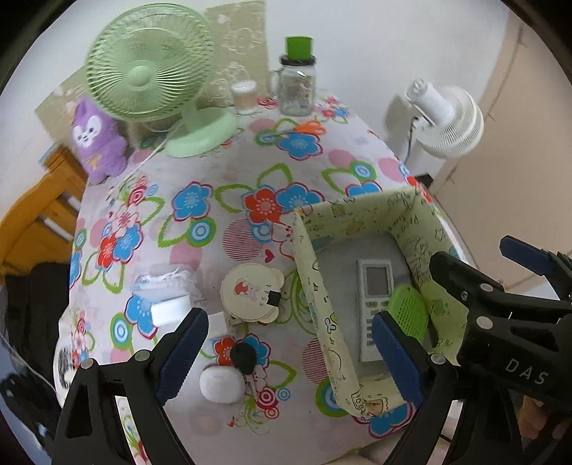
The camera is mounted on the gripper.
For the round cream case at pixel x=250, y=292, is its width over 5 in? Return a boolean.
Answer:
false
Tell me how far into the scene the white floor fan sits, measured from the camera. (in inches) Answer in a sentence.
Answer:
Its depth is about 18.1 in.
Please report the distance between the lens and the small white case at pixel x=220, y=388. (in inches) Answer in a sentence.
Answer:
The small white case at pixel x=220, y=388 sits about 8.1 in away.
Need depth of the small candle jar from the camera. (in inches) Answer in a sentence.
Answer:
I'd say 15.7 in.
